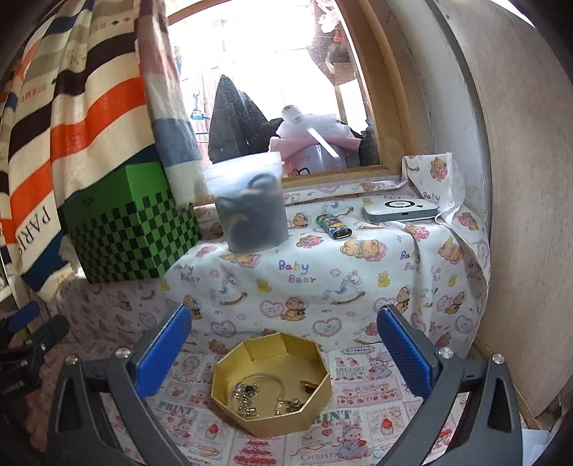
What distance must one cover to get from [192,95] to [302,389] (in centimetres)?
104.4

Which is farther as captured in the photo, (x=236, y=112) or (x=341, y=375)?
(x=236, y=112)

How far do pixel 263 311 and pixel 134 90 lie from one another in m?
0.413

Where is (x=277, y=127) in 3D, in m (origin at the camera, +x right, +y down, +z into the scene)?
(-0.018, -0.259, 0.450)

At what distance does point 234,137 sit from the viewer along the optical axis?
53.9 centimetres

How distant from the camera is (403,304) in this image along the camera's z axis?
232mm

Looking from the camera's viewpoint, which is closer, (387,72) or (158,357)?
(158,357)

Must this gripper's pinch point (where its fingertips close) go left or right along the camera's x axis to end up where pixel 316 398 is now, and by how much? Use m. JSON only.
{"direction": "right", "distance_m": 0.027}

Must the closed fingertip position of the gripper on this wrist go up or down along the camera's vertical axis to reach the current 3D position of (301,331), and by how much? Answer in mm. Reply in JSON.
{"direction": "down", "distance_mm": 74}

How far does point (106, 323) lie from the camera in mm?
293

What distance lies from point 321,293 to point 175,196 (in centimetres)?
21.4

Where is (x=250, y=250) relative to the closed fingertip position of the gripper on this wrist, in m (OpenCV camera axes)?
(-0.040, -0.027, 0.115)

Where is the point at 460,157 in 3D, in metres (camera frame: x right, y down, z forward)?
(0.239, -0.115, 0.212)

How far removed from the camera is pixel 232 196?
0.727ft

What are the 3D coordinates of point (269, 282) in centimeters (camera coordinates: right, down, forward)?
(-1.7, 4.3, 23.1)

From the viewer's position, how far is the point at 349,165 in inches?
16.07

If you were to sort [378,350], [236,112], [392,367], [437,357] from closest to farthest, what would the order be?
[437,357], [392,367], [378,350], [236,112]

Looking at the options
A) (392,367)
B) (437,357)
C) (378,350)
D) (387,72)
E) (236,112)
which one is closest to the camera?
(437,357)

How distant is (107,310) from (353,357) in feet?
1.324

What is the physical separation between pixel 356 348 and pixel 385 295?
85mm

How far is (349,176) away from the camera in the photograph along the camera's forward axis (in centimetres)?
34.3

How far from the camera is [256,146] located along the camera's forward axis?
0.521 m

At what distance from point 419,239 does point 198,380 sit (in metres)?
0.316

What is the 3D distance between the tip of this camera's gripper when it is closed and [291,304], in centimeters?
12.0

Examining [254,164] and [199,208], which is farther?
[199,208]

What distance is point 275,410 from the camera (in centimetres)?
17.8

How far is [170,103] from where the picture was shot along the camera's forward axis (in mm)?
214
